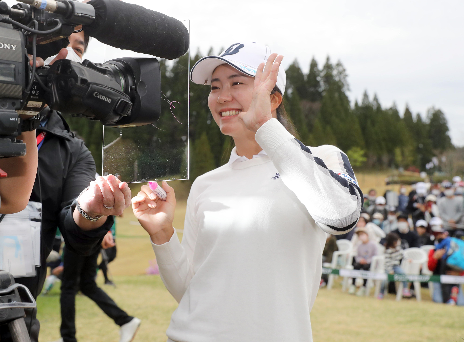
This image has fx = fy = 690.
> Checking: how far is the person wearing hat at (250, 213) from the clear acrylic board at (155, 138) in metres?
About 0.3 m apart.
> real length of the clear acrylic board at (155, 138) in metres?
0.4 m or so.
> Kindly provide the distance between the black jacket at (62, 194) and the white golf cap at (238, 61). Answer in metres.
Straight line: 0.7 m.
